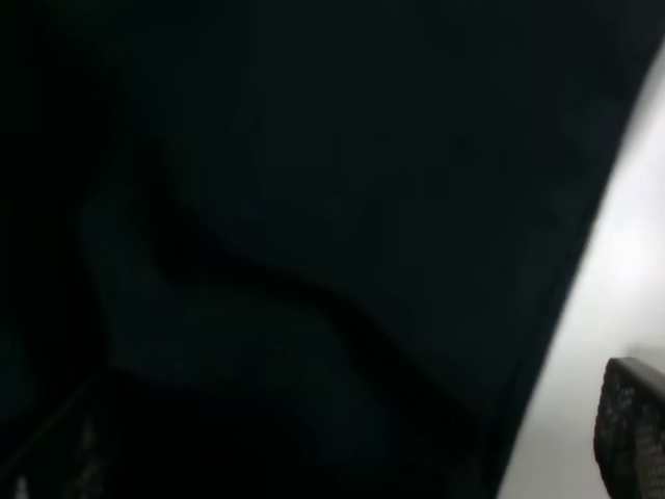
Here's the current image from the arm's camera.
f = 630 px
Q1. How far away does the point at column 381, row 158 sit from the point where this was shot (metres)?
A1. About 0.128 metres from the camera.

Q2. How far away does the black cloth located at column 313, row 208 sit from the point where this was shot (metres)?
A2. About 0.131 metres from the camera.

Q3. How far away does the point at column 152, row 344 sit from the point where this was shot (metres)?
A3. About 0.140 metres from the camera.

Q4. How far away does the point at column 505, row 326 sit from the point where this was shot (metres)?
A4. About 0.136 metres from the camera.

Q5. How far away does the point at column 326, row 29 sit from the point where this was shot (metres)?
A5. About 0.121 metres from the camera.

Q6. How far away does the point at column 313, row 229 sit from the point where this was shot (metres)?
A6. About 0.132 metres from the camera.

